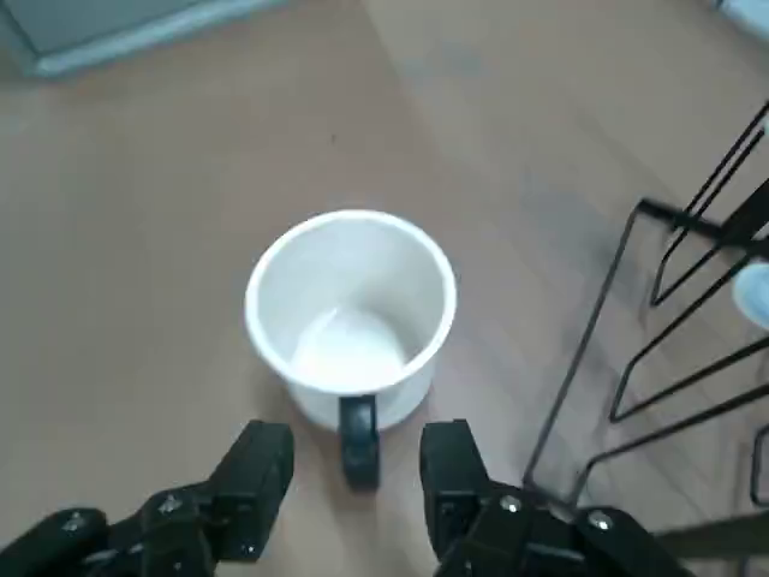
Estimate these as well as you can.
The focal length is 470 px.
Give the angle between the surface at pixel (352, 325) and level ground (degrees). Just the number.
4
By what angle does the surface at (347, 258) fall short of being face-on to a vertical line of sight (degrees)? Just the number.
85
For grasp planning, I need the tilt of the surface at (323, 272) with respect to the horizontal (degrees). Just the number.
87
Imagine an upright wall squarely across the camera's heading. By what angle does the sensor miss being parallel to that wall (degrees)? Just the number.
58
